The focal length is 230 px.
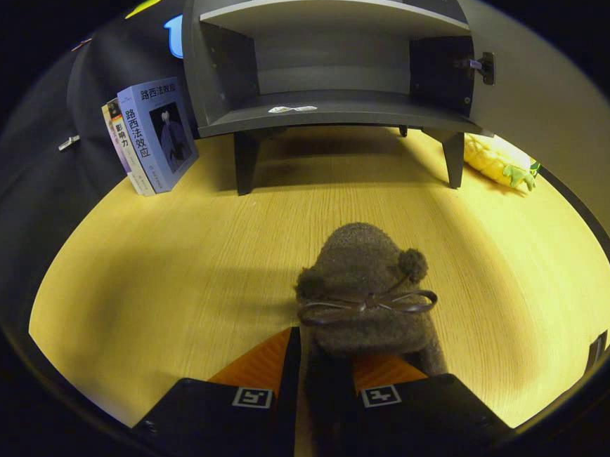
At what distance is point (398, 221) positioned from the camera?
26.0cm

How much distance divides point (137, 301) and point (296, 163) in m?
0.340

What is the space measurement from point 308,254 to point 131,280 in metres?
0.225

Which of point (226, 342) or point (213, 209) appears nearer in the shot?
point (226, 342)

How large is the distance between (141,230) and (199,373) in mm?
257

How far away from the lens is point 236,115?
0.247m

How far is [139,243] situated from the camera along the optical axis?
0.269 meters

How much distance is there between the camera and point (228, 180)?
0.369 meters

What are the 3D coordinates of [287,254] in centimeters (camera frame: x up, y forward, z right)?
(-3.1, 23.8, -1.8)

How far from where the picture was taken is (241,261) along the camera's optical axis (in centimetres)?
23.5

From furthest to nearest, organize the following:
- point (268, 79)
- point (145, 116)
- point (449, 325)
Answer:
1. point (268, 79)
2. point (145, 116)
3. point (449, 325)

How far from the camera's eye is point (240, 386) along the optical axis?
0.218ft

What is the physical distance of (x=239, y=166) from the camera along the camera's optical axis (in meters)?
0.314

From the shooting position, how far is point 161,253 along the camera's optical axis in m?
0.253

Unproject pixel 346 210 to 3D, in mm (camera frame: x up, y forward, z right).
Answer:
(25, 281, 51)

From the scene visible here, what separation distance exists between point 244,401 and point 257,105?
0.363 meters

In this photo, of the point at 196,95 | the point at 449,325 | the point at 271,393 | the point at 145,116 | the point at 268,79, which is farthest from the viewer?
the point at 268,79

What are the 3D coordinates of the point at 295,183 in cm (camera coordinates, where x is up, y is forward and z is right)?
(7.7, 33.7, -1.5)

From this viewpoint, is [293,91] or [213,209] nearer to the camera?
[213,209]

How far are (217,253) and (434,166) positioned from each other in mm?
388

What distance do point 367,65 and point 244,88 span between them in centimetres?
27.0

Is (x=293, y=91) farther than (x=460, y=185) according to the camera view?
Yes

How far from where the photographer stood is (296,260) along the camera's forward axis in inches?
9.05
